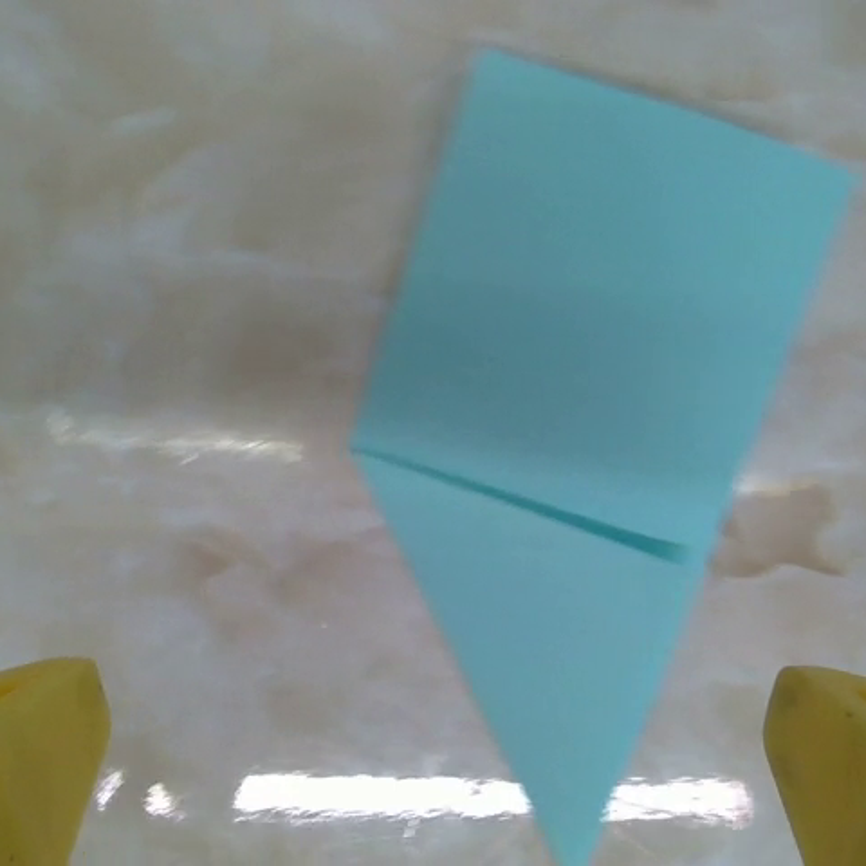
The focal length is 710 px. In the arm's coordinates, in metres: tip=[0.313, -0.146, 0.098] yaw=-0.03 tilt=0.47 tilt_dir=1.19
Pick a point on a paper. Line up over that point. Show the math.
Paper: at (621, 248)
Spot straight below the gripper: (377, 570)
Error right in the image ≈ 0.063 m
Error up in the image ≈ 0.083 m
Image right, in the arm's axes = (cos(yaw), sin(yaw)) = (cos(-0.03), sin(-0.03)) = (1.000, -0.030)
Image up, in the arm's axes = (-sin(yaw), cos(yaw)) = (0.030, 1.000)
Move = error right × image right + error up × image up = 0.063 × (1.000, -0.030) + 0.083 × (0.030, 1.000) = (0.065, 0.081) m
Target = tip + move = (0.313, -0.146) + (0.065, 0.081) = (0.378, -0.065) m
Length of the move = √(0.065² + 0.081²) = 0.104 m
Lined up before the move (within 0.02 m)? 0.104 ≥ 0.02, so no
